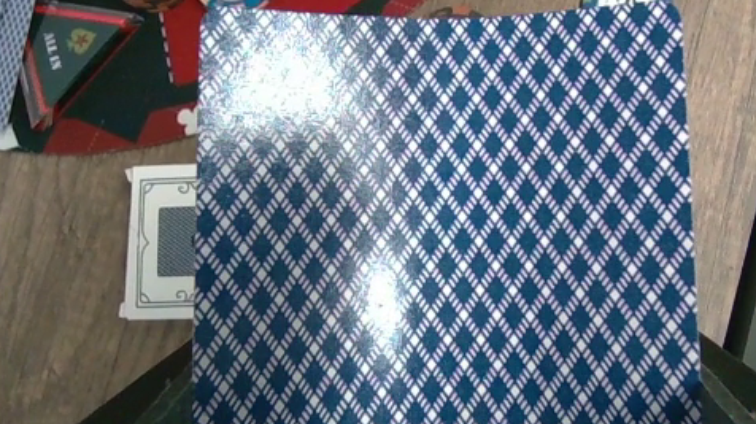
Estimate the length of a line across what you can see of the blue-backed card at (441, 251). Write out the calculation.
Physical span ≈ 5.8 cm
Endpoints: (194, 251), (694, 251)
Apparent span = 694 - 194 = 500 px
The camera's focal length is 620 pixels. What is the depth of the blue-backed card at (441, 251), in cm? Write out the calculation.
Depth = focal length · physical span / apparent span = 620 · 5.8 / 500 = 7.2 cm
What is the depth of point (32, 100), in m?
0.288
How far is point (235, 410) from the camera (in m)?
0.070
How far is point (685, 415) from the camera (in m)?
0.070
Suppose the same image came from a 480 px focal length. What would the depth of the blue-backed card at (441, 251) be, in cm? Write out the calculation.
Depth = focal length · physical span / apparent span = 480 · 5.8 / 500 = 5.6 cm
